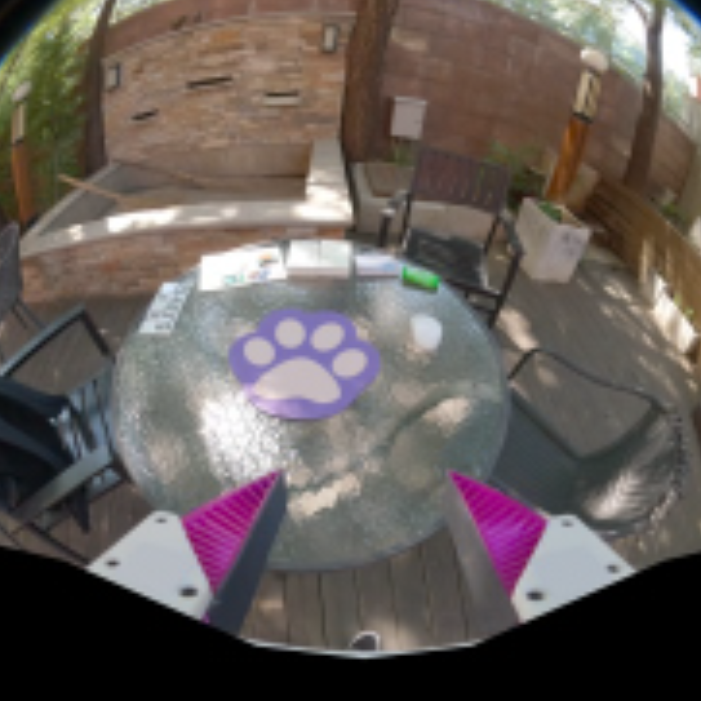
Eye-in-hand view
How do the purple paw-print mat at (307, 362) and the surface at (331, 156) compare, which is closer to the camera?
I'd say the purple paw-print mat at (307, 362).
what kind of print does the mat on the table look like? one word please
paw
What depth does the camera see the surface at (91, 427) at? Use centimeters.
Its depth is about 78.2 centimeters.
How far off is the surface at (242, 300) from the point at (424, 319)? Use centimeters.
Best guess: 39.1 centimeters.
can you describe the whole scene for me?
a round glass-topped table stands on a wooden deck with dark chairs around it. on it are a purple and pale mat, some papers, a white boxy item, a green object and a small white item. behind it there's a stone wall with a raised ledge, some trees and a planter, and two gripper fingers with pink ridged parts reach in from the bottom.
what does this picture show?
a gripper with two fingers facing a round outdoor patio table that has a few items on it, with chairs and a stone wall around.
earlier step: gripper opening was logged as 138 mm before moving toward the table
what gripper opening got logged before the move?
it was logged as 138 mm.
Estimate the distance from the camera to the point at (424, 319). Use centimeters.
It's about 66.1 centimeters away.
